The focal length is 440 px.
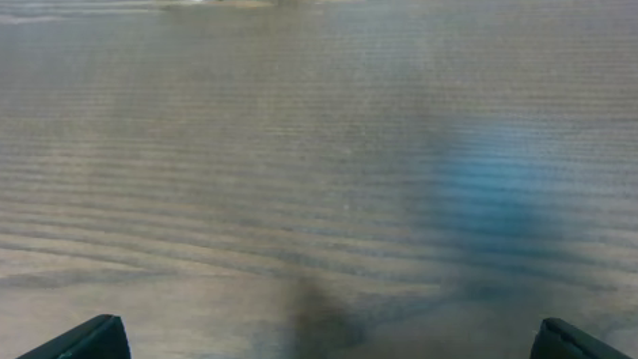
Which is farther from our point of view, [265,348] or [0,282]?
[0,282]

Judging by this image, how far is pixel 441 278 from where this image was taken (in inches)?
7.25

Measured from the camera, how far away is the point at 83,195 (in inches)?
9.32

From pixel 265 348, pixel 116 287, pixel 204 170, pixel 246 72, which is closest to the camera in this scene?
pixel 265 348

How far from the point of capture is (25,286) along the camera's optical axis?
21.4cm

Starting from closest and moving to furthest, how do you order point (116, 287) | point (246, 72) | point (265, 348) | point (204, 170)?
point (265, 348) → point (116, 287) → point (204, 170) → point (246, 72)

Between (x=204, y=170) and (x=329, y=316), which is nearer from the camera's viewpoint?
(x=329, y=316)

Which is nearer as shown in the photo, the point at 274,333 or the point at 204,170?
the point at 274,333

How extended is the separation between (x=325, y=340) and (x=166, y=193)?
112 mm

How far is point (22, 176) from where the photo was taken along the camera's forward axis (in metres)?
0.250

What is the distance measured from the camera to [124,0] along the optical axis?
1.045ft

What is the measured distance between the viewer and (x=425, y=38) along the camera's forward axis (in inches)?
9.98

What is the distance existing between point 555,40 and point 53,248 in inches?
11.28

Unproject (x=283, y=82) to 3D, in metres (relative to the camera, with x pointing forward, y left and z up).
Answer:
(0.254, 0.021, 0.055)

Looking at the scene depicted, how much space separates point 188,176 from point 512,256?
0.529 feet

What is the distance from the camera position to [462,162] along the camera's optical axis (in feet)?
0.688

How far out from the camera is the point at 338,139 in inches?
8.98

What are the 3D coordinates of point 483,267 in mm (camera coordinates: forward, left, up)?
(184, -69, -37)

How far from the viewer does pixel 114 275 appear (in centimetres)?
21.0

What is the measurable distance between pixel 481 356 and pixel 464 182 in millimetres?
77

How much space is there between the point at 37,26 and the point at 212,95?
6.57 inches

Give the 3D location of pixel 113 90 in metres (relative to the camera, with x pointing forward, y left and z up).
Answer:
(0.274, 0.127, 0.055)

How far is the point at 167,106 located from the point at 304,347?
16.0 cm
